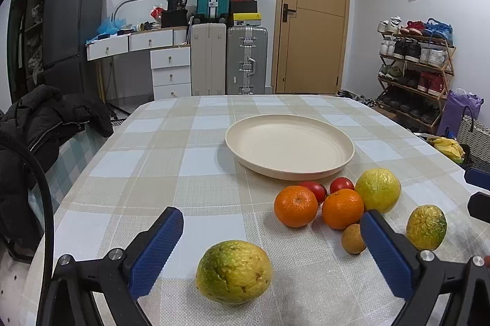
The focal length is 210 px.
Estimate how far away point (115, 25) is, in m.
1.648
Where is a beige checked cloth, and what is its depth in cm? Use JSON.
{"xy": [327, 305], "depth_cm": 14.9}
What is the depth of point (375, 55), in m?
2.367
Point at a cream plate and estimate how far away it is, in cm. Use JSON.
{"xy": [279, 146], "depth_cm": 40.5}
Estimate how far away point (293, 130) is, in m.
0.471
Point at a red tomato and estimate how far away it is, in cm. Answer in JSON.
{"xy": [341, 182], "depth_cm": 27.4}
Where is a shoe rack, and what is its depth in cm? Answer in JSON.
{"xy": [446, 70], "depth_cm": 122.8}
